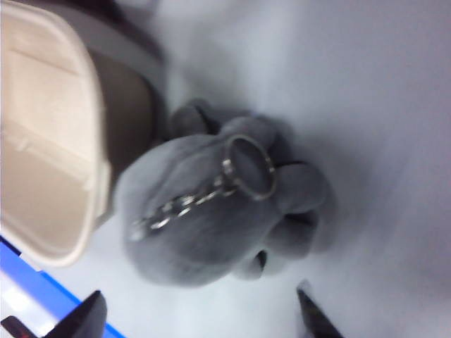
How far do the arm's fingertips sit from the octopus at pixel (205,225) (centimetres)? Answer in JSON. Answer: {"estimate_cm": 2.0}
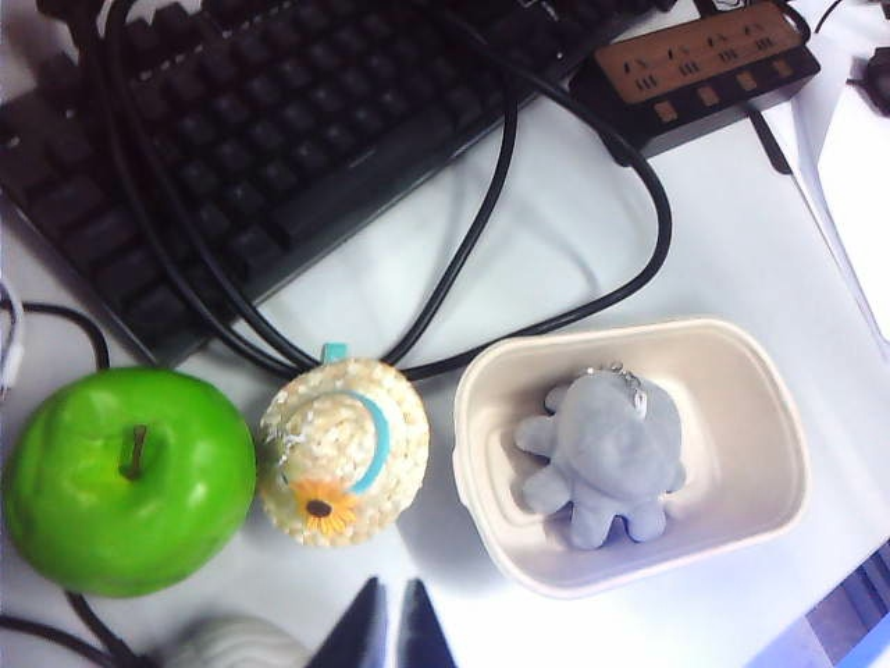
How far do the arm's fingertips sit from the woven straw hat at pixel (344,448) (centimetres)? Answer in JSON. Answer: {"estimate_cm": 14.1}
